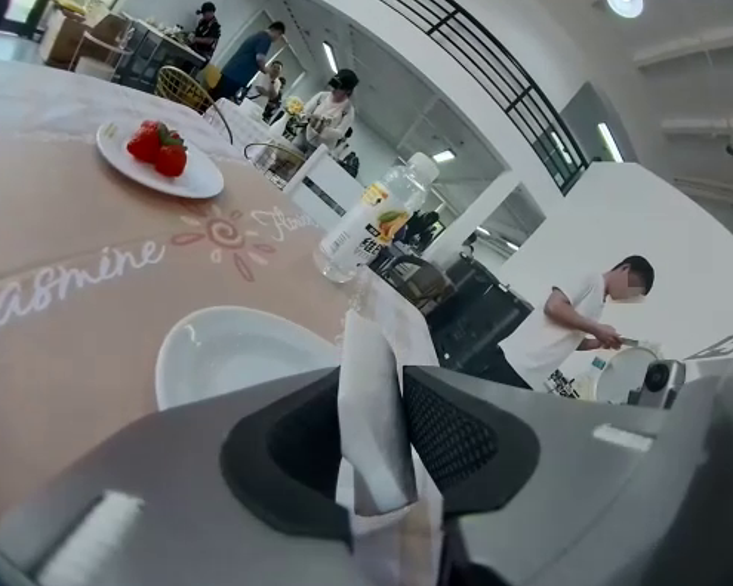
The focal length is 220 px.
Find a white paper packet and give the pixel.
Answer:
[372, 455]

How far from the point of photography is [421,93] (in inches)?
96.39

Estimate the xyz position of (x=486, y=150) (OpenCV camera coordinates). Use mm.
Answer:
(1733, -2027, 2553)

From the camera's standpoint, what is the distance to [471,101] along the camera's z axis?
2.010 m

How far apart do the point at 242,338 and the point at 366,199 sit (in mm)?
196

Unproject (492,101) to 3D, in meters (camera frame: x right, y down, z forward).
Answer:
(1.626, -2.439, 1.989)

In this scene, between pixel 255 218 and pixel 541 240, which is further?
pixel 541 240

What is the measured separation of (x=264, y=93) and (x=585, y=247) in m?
4.729

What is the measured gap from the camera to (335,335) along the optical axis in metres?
0.217

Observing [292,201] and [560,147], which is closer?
[292,201]

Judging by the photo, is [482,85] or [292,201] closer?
[292,201]

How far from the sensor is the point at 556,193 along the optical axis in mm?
2445

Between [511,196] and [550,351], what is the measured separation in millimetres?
3008

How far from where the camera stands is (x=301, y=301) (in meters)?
0.216

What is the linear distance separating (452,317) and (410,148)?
12.688ft

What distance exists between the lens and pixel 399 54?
179.2 centimetres

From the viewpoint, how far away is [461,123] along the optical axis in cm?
245.5

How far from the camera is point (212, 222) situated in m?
0.189
